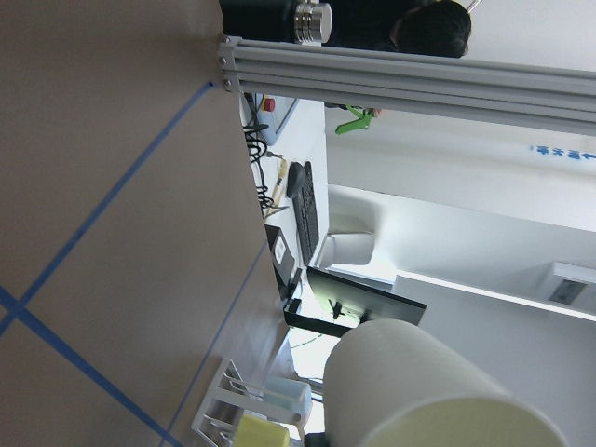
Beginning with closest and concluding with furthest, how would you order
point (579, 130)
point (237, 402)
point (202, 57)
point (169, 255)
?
1. point (579, 130)
2. point (202, 57)
3. point (169, 255)
4. point (237, 402)

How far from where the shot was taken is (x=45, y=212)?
370mm

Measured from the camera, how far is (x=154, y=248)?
0.555 metres

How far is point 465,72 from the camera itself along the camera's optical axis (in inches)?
18.52

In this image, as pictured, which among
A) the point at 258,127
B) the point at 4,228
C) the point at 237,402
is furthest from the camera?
the point at 258,127

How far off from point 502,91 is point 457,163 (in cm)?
210.8

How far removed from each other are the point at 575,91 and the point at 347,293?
84.2 cm

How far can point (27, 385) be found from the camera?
399 millimetres

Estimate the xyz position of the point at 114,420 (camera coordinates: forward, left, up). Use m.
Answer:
(0.564, 0.241, -0.254)

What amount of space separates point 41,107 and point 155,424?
0.547 m

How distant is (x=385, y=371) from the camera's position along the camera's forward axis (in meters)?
0.222

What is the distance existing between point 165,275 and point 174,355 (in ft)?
0.549

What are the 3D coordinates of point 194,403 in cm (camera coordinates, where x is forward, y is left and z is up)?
(74.8, 18.0, -30.7)

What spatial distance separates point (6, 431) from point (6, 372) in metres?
0.063

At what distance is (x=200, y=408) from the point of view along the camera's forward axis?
0.792 metres

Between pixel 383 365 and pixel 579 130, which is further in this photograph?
pixel 579 130

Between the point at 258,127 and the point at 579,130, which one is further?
the point at 258,127

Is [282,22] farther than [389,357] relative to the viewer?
Yes

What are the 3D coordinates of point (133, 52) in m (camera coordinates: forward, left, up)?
(0.429, 0.163, 0.172)

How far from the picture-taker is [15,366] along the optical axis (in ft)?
1.246

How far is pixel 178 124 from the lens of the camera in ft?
1.771

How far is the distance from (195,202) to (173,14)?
0.256 meters

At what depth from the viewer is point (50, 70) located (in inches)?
13.39
